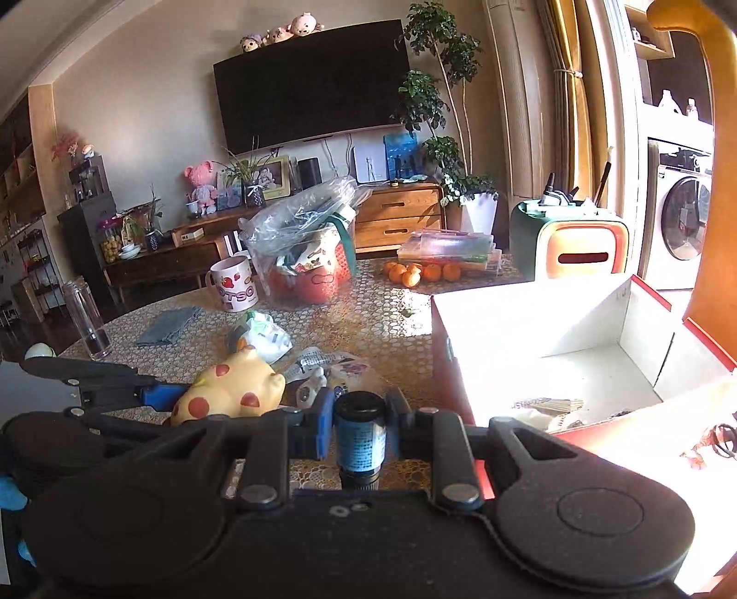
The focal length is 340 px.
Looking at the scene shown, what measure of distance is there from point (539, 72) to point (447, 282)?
1.44 m

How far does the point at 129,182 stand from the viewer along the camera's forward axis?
2134 mm

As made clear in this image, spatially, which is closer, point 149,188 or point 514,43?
point 514,43

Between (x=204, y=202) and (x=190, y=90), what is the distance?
2.738 feet

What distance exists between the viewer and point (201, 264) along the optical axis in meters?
2.04

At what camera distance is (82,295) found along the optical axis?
1.718 feet

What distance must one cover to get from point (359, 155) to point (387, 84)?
1.630 feet

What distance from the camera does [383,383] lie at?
0.36m

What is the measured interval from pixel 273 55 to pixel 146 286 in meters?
1.85

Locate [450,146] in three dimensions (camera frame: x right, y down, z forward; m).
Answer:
(0.487, -0.924, 1.689)

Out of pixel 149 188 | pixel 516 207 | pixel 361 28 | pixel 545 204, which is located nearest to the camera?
pixel 545 204

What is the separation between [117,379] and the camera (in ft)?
0.53

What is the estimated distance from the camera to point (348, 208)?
1.923 feet

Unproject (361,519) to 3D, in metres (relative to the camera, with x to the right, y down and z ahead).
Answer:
(0.000, 0.035, 0.051)

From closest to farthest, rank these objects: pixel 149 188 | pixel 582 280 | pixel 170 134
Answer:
pixel 582 280 → pixel 170 134 → pixel 149 188

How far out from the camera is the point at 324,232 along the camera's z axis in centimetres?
58.6

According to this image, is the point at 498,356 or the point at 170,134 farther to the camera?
the point at 170,134

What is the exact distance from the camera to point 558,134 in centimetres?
129.2

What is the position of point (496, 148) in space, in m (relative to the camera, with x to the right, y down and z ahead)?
(0.753, -0.929, 1.651)

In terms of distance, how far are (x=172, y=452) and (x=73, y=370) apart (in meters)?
0.14

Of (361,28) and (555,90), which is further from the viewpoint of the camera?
(361,28)

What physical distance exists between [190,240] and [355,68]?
147.7cm

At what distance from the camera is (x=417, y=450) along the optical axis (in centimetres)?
9.5
